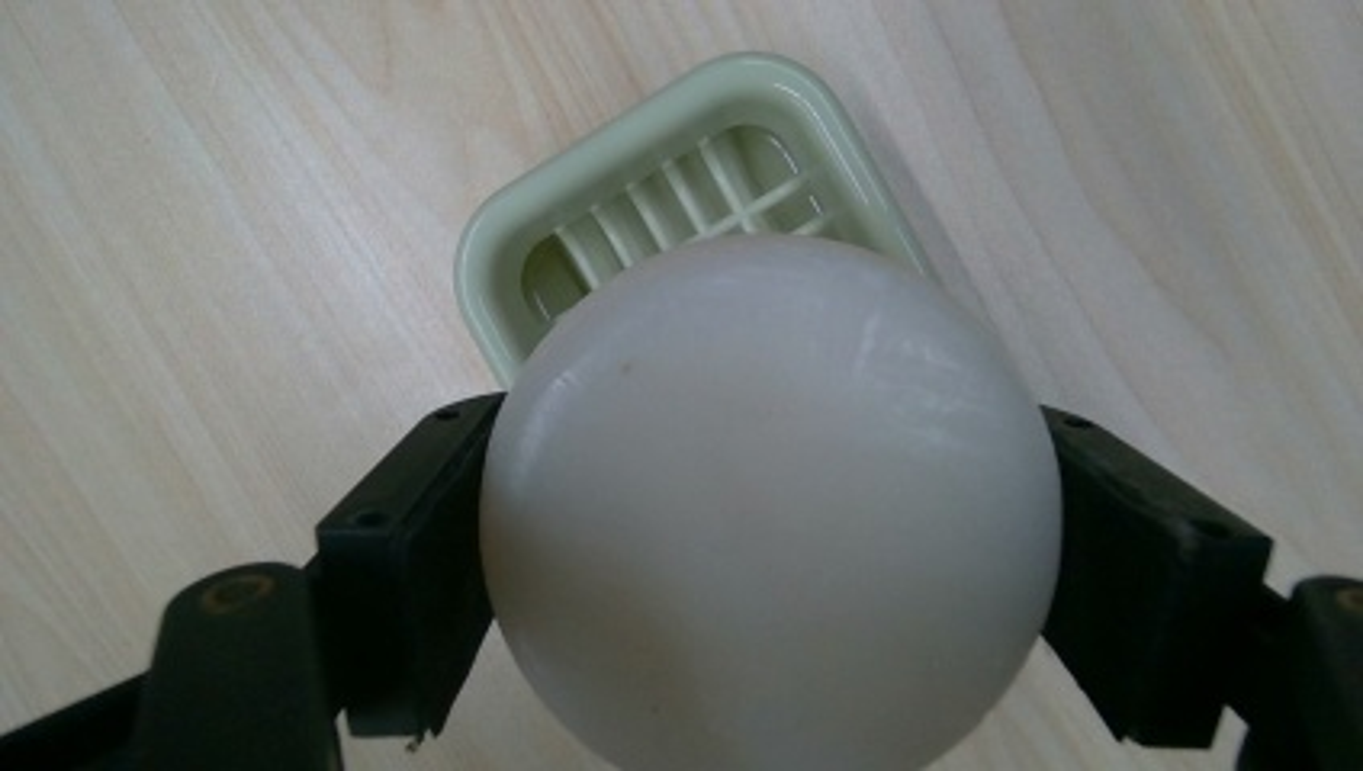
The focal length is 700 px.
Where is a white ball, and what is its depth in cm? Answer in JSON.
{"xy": [773, 483], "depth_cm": 7.2}
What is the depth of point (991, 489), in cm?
7.2
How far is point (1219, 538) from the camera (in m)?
0.063
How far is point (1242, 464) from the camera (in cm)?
16.2
